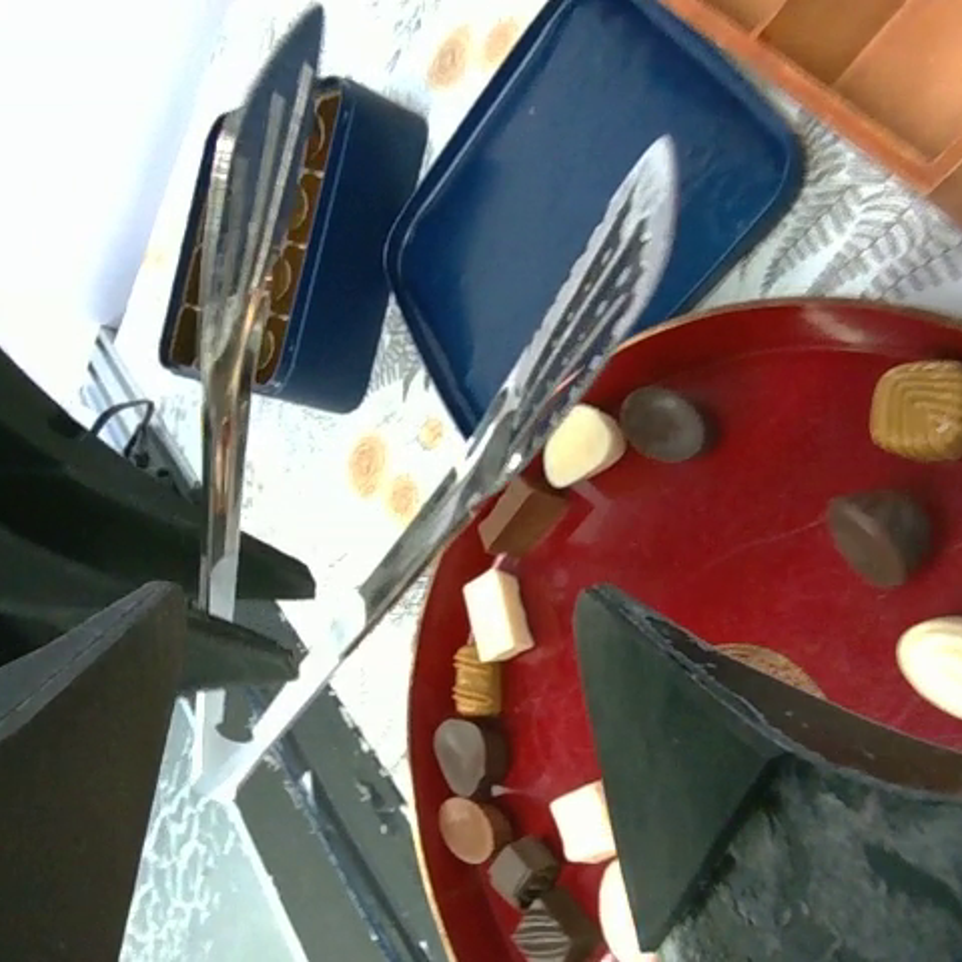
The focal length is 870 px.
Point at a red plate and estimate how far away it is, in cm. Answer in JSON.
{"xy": [698, 532], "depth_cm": 32.0}
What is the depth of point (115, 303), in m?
0.906
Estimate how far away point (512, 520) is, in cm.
37.0
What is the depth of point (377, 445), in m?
0.493
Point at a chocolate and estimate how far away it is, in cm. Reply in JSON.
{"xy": [874, 520], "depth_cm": 25.5}
